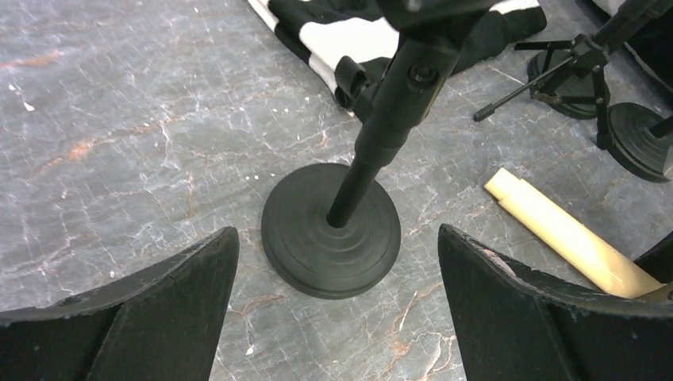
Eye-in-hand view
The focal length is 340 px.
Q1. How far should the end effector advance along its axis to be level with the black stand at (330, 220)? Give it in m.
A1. 0.067 m

